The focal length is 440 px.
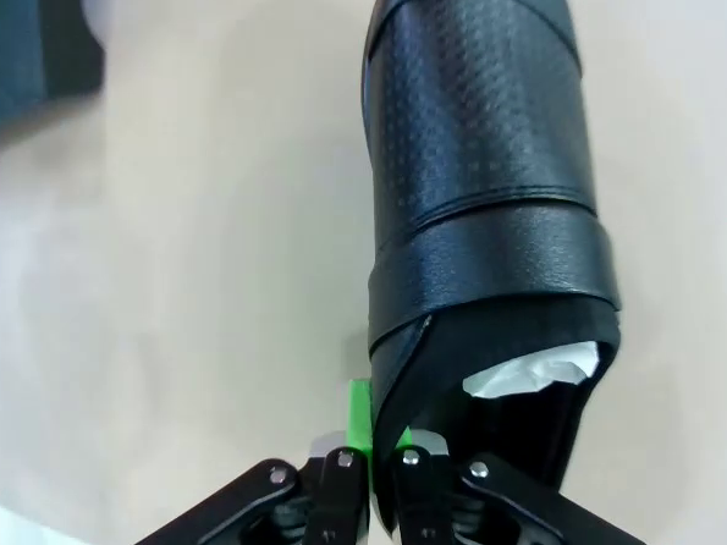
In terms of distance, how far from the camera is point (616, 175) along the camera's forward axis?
8.68 inches

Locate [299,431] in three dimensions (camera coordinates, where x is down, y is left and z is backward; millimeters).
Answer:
(101, 41, -268)

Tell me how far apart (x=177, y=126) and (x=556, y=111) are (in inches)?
9.39

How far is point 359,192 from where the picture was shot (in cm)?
24.6

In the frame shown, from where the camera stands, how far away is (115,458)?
299 mm

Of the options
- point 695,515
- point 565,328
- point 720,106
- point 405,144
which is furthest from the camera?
point 695,515

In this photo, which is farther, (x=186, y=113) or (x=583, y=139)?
(x=186, y=113)

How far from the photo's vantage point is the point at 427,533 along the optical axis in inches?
2.99

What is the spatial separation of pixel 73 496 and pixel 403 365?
40.7 cm

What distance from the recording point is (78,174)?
0.276 meters

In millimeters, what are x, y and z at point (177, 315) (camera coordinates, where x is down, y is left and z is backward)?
(28, 122, -273)

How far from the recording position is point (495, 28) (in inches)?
3.92

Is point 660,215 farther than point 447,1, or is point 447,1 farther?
point 660,215

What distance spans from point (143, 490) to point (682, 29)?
51.7 cm

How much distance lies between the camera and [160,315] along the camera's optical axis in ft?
0.903

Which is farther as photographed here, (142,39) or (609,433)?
(142,39)

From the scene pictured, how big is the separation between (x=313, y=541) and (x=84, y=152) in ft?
1.027

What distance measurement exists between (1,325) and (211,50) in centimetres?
30.8

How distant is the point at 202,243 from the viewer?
0.264 metres

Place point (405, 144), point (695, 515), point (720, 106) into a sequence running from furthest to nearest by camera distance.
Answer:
1. point (695, 515)
2. point (720, 106)
3. point (405, 144)

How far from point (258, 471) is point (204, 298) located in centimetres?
19.3

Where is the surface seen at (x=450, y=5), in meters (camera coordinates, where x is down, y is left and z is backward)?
(-0.071, -0.023, -0.102)

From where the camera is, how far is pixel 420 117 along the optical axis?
0.342 feet
